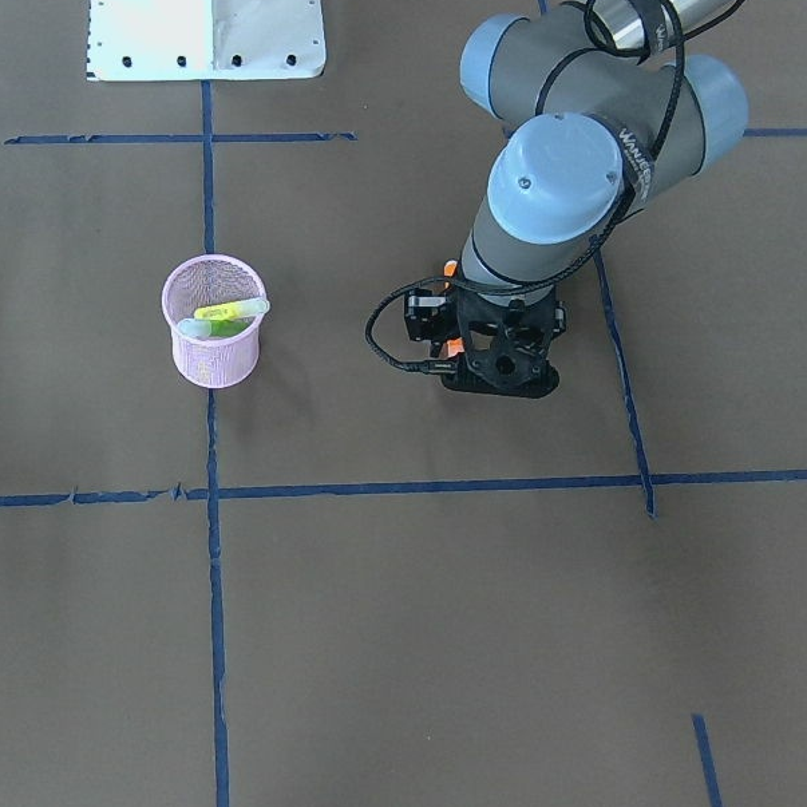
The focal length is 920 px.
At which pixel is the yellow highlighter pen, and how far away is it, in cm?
(225, 312), 83.6 cm
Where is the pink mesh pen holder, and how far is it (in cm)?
(197, 283), 85.7 cm
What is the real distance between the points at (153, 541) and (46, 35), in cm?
60.2
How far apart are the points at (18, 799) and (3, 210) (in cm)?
55.7
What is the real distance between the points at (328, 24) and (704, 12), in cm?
43.9
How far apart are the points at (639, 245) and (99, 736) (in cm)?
71.0
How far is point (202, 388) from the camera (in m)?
0.88
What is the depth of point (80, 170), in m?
0.97
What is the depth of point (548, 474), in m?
0.85
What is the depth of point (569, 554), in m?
0.82
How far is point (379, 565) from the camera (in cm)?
81.6
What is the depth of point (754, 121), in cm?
103.7
